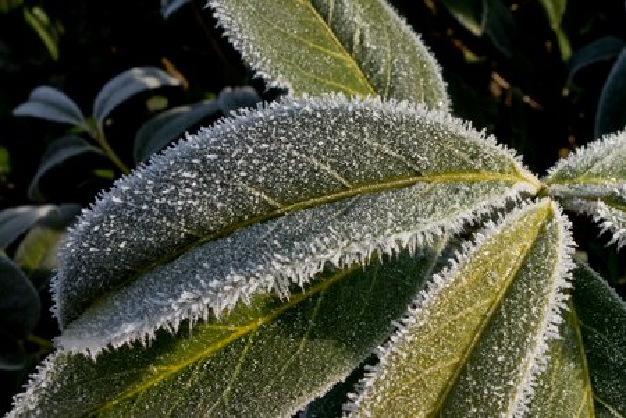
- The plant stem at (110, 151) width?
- 0.2 cm.
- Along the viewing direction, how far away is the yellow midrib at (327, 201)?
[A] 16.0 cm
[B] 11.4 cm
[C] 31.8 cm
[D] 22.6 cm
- D
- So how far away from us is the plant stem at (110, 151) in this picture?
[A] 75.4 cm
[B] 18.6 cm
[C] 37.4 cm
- C
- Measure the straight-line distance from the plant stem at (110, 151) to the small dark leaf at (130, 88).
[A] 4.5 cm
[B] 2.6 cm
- B
